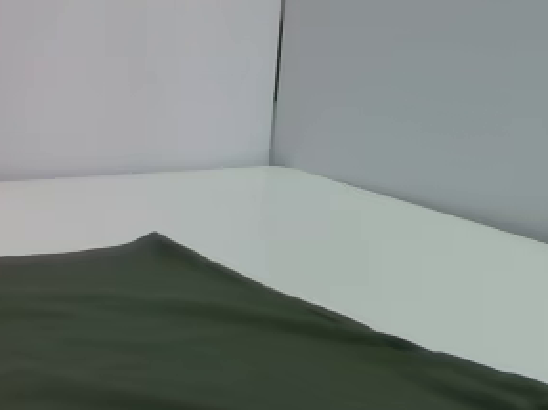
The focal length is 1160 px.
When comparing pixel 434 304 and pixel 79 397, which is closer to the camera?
pixel 79 397

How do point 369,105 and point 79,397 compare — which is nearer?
point 79,397

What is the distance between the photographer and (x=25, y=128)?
1070 millimetres

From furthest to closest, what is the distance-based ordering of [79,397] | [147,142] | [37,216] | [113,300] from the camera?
[147,142], [37,216], [113,300], [79,397]

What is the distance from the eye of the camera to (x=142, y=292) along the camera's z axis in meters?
0.790

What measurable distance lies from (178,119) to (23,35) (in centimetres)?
19.0

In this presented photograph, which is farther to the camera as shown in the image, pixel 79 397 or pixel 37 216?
pixel 37 216

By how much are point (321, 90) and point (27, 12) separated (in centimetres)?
31.6

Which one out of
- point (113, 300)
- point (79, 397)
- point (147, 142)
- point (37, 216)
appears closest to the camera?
point (79, 397)

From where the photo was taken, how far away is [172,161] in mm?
1190

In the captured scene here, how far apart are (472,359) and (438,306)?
4.38 inches

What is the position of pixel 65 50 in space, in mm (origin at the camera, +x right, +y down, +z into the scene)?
(-185, -138, 1080)

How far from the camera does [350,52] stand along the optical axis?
3.894 ft

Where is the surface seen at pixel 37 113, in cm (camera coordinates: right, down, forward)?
(-21.0, -8.1, 107.4)

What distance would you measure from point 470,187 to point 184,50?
312 mm

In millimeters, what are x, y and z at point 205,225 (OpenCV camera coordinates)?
(-58, 18, 997)

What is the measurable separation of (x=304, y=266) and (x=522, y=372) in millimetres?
242

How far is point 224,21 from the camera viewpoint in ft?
3.916

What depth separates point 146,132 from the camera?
116.0 centimetres

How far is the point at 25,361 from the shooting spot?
653 millimetres

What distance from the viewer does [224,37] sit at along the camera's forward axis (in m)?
1.195

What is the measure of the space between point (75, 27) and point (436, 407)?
1.926 ft

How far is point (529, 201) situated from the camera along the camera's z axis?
1.063 m
